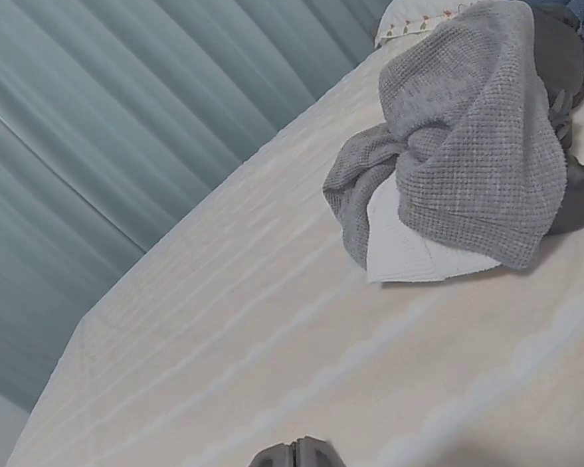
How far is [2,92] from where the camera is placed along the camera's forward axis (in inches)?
46.02

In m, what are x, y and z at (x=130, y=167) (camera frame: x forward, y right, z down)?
(1.404, -0.693, -0.296)

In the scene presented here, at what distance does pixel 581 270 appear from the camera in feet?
0.515

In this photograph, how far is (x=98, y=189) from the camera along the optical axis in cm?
141.9

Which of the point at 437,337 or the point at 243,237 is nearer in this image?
the point at 437,337

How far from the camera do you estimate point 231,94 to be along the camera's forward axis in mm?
1358

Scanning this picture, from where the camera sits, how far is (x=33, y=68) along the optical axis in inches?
45.85

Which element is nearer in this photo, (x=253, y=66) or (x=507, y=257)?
(x=507, y=257)

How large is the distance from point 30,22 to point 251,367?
1.635 m

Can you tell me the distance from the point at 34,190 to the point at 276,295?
157.1cm

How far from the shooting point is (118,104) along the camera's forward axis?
1.299 m

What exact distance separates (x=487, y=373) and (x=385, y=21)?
42.98 inches

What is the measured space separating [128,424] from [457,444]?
395mm

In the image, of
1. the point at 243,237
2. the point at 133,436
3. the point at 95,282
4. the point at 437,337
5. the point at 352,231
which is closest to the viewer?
the point at 437,337

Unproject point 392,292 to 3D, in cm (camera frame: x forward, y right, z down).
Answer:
(24.7, 7.5, 4.3)

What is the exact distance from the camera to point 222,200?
0.907 metres

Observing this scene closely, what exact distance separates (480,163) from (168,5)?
144.5cm

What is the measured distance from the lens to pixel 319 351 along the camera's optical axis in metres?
0.253

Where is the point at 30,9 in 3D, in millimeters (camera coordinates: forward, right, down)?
(1061, -1048, -938)

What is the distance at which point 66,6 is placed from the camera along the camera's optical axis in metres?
1.098

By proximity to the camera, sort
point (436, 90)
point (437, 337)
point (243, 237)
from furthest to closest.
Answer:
point (243, 237) > point (436, 90) > point (437, 337)

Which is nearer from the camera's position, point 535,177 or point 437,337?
point 535,177

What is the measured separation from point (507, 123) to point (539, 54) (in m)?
0.119
